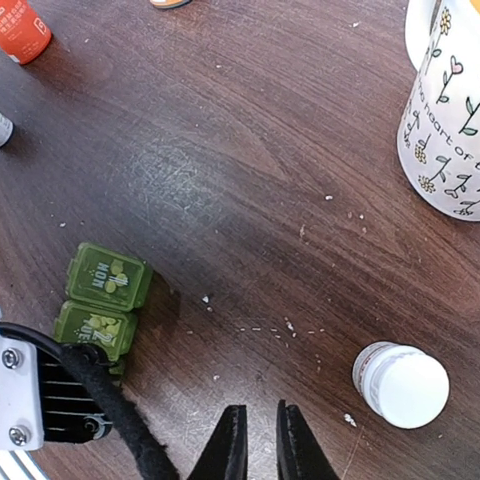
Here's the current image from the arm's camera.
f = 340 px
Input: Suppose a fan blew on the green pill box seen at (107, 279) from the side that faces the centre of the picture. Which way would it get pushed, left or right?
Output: left
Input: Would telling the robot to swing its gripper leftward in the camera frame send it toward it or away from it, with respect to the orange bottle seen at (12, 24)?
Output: toward it
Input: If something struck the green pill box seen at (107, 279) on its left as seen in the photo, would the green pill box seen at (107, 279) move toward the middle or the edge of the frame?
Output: the middle
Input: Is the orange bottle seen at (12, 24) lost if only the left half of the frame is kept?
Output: no
